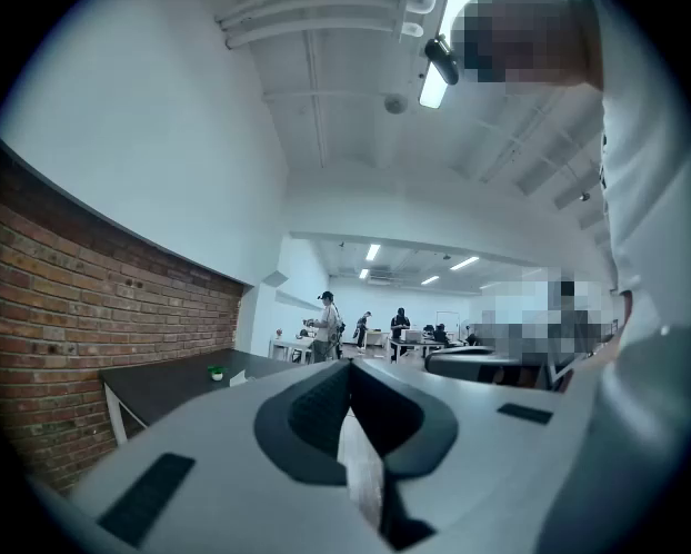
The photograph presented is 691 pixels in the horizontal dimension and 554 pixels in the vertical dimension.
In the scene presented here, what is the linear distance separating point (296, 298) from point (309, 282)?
31.51 inches

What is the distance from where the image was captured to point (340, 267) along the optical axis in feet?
18.813

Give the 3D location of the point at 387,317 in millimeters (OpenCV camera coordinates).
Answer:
(1391, 1360, 5441)

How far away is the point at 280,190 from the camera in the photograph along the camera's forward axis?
189.3cm

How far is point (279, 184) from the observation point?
1830 mm

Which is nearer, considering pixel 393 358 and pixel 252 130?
pixel 252 130

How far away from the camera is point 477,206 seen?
195.5 cm

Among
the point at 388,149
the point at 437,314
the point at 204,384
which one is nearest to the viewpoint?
the point at 204,384

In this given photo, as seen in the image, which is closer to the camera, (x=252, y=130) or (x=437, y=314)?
(x=252, y=130)

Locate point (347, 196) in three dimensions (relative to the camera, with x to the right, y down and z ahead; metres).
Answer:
(0.021, -1.001, 1.960)

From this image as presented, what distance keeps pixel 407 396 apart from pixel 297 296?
10.171 feet

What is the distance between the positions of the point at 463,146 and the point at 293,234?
2.466m

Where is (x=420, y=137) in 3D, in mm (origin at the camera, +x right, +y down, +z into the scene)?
(921, -1710, 1599)

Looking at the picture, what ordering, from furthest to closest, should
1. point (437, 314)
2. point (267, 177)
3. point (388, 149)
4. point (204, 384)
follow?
point (437, 314)
point (388, 149)
point (267, 177)
point (204, 384)

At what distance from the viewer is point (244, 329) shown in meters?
1.499

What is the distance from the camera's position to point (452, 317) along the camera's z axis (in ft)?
17.232

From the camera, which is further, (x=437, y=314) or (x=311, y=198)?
(x=437, y=314)

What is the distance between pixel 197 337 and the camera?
3.209ft

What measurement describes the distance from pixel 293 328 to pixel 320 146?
3260 mm

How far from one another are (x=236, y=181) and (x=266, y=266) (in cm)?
85.4

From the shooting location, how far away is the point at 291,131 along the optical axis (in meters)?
1.494

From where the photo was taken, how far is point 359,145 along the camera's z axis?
71.16 inches

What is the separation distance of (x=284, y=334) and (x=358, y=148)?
3.149m
